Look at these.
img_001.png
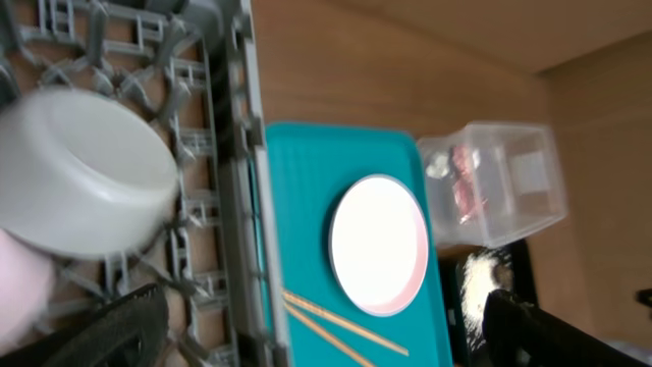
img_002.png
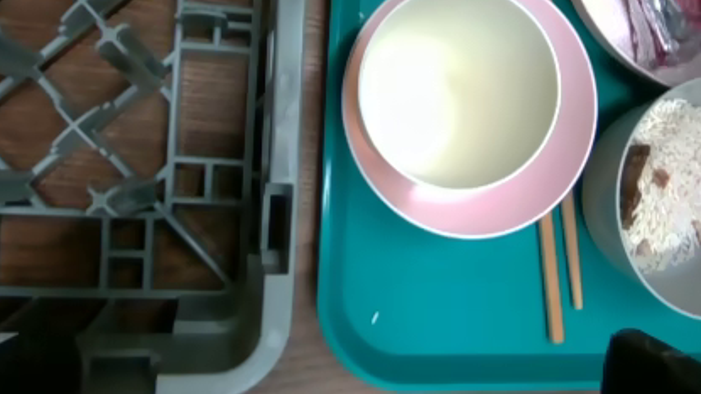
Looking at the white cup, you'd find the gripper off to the left in this shot.
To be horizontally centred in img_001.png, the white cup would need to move right.
